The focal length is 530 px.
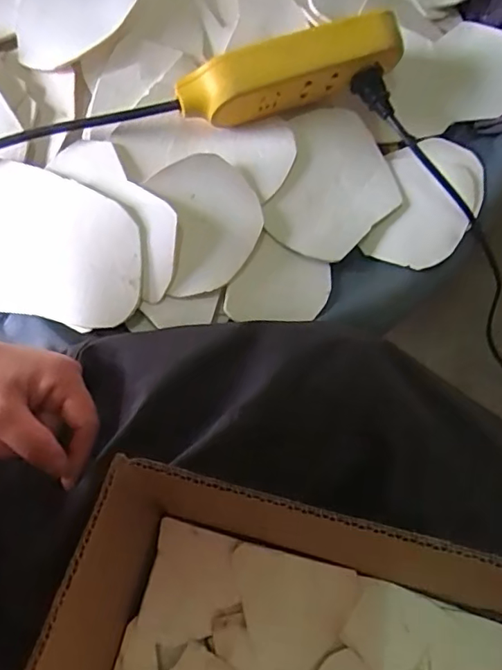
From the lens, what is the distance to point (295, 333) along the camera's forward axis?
1.223ft

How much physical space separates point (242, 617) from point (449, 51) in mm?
524

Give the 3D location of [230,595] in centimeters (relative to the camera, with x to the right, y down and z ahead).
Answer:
(-1.3, 16.2, 33.0)

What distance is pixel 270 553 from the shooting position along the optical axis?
1.087ft

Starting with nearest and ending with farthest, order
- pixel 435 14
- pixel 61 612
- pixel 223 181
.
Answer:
1. pixel 61 612
2. pixel 223 181
3. pixel 435 14

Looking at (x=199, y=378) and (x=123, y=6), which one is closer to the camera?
(x=199, y=378)

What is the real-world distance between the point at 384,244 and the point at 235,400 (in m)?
0.213

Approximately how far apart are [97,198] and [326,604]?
0.323 meters

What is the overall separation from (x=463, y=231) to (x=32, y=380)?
360mm

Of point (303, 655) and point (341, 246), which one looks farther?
point (341, 246)

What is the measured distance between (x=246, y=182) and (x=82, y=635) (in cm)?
32.9

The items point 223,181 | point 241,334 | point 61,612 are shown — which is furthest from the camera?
point 223,181

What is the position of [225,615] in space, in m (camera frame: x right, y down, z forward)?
(-0.016, 0.175, 0.330)

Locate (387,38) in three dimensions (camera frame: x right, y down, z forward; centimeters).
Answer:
(11.0, -23.8, 42.8)

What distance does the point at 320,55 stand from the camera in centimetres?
43.0

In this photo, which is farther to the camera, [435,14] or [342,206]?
[435,14]

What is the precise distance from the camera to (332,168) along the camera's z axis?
45.6 centimetres

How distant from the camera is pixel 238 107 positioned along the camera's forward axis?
428 millimetres

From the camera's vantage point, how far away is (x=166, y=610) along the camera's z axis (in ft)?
1.074

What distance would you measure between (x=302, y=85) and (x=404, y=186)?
0.120m

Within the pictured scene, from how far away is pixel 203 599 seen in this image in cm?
33.0

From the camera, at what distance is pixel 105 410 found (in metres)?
0.342

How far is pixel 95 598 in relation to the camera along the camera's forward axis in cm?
30.9
